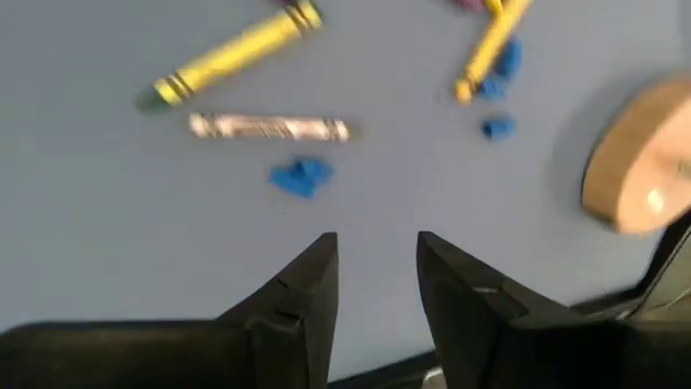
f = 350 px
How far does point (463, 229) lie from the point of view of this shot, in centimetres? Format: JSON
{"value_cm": 27.2}

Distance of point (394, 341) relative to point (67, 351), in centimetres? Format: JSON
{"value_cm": 30.6}

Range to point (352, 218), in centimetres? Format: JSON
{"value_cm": 22.8}

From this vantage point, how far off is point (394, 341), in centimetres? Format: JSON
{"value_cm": 30.9}

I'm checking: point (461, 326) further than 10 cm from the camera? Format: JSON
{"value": false}

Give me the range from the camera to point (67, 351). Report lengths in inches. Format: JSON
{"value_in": 1.4}

